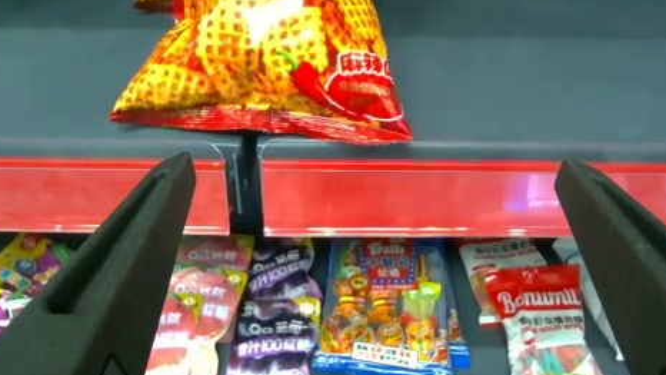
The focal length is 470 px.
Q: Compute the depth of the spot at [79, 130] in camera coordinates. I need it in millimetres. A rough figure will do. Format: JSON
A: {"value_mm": 241}
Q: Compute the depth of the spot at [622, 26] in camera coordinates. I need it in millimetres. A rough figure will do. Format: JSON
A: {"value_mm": 341}
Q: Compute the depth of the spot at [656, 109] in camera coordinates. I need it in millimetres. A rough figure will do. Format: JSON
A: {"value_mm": 261}
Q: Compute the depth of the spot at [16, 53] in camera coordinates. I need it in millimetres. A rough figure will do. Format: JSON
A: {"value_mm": 305}
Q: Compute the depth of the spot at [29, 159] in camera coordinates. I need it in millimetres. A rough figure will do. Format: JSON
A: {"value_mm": 234}
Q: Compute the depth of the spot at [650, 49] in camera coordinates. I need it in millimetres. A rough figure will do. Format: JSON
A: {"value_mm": 315}
